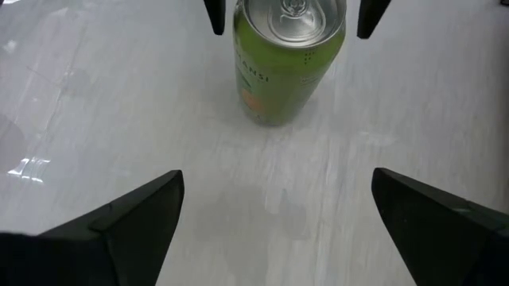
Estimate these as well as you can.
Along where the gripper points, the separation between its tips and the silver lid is 2 inches.
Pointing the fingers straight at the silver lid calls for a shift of 0 inches right and 3 inches up.
